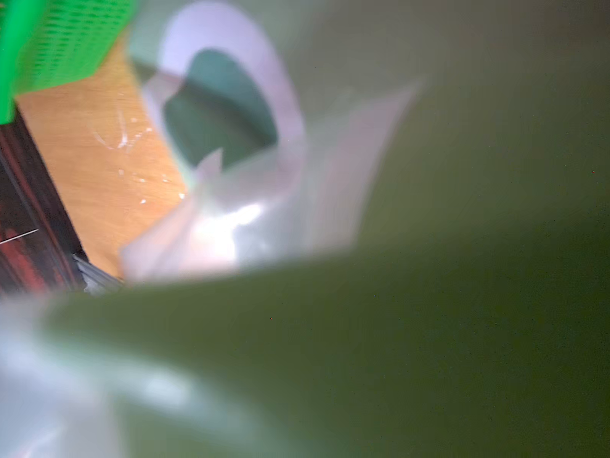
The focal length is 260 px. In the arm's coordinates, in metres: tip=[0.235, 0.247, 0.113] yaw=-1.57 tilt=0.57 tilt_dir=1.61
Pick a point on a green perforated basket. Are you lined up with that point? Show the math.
Green perforated basket: at (28, 39)
Where the gripper would land: (365, 243)
Gap right in the picture ≈ -0.185 m
Gap up in the picture ≈ 0.109 m
Picture right, in the arm's axes = (cos(yaw), sin(yaw)) = (cos(-1.57), sin(-1.57)) = (0.001, -1.000)
Picture up, in the arm's axes = (-sin(yaw), cos(yaw)) = (1.000, 0.001)
Move = gap right × picture right + gap up × picture up = -0.185 × (0.001, -1.000) + 0.109 × (1.000, 0.001) = (0.109, 0.185) m
New position = tip + move = (0.235, 0.247) + (0.109, 0.185) = (0.344, 0.432) m
Distance to move = √(0.109² + 0.185²) = 0.215 m
Lined up (within 0.02 m)? 0.215 ≥ 0.02, so no
